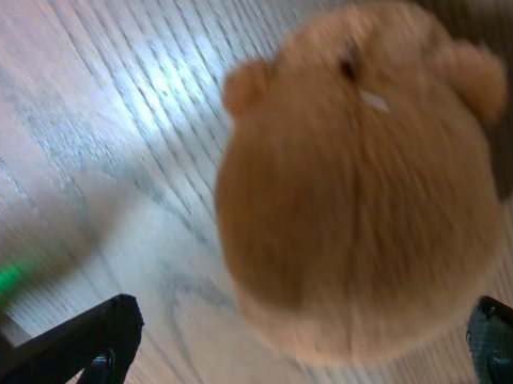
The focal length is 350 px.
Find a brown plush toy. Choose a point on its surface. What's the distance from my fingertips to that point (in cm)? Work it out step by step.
Where the fingertips would meet: at (295, 315), depth ~ 9.5 cm
Brown plush toy: at (358, 206), depth ~ 7.2 cm
Forward = object depth - fingertip depth = 7.2 - 9.5 = -2.3 cm
Right of the fingertips ~ 1.3 cm
Down from the fingertips ~ -3.1 cm
Distance = sqrt(forward**2 + right**2 + down**2) = sqrt((-2.3)**2 + 1.3**2 + (-3.1)**2) = 4.1 cm
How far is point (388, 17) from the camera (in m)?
0.085
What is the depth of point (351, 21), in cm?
8.4
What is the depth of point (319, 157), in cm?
7.4
